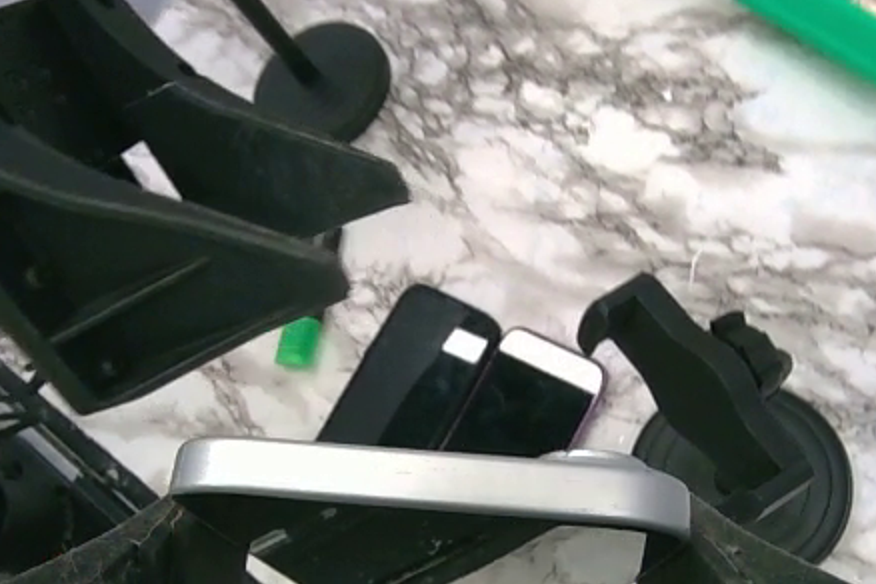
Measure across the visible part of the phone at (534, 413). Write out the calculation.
Actual span ≈ 7.0 cm
Opposite edges: (478, 382), (577, 437)
Apparent span = sqrt((577 - 478)^2 + (437 - 382)^2) = 113 px
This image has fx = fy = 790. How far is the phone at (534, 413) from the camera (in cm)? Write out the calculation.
Distance from the camera = focal length * actual span / apparent span = 790 * 7.0 / 113 = 48.9 cm
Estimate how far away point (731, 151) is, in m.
0.470
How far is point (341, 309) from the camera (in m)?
0.535
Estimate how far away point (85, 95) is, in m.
0.239
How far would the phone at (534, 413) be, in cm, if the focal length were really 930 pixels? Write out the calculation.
Distance from the camera = focal length * actual span / apparent span = 930 * 7.0 / 113 = 57.6 cm
